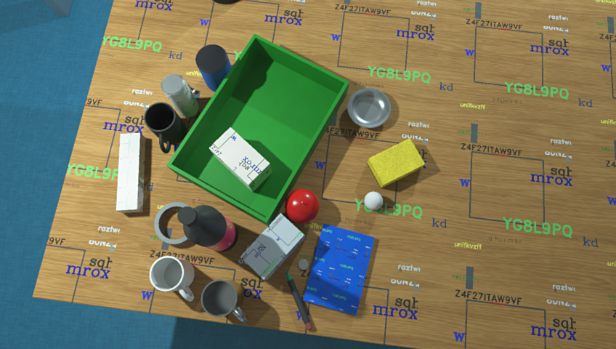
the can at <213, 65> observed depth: 38.4 in
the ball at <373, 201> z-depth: 38.1 in
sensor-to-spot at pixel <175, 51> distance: 43.6 in
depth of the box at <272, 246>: 35.9 in
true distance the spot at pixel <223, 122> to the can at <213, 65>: 5.7 in
